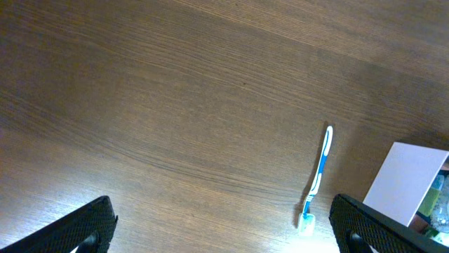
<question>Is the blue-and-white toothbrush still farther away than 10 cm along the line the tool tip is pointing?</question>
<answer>yes</answer>
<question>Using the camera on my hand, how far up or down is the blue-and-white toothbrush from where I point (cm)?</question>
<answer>down 24.4 cm</answer>
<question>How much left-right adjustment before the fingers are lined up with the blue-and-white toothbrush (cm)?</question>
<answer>right 13.5 cm</answer>
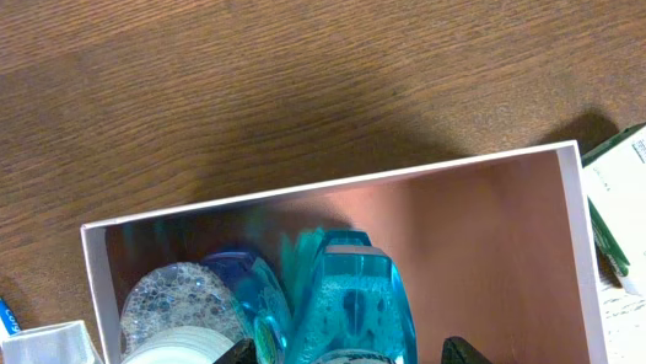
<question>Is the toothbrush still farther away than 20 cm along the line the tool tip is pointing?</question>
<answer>no</answer>
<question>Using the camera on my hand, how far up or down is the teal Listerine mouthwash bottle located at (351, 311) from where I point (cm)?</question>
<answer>up 0.8 cm</answer>
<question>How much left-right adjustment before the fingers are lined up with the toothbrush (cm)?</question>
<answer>left 20.5 cm</answer>
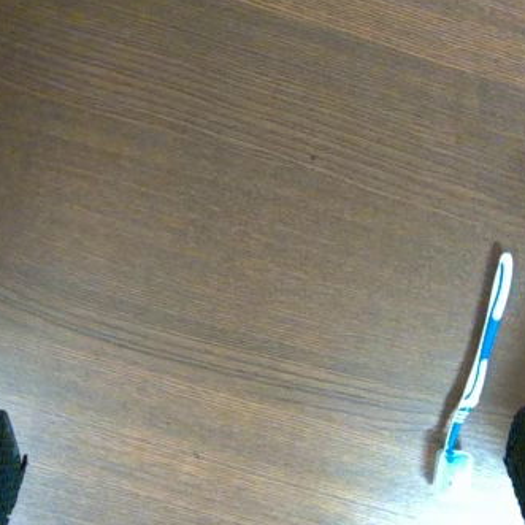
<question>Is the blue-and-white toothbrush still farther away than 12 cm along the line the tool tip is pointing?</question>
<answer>yes</answer>
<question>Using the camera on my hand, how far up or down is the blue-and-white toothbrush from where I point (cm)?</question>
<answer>down 25.3 cm</answer>
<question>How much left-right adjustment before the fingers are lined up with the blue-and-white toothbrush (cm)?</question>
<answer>right 14.0 cm</answer>
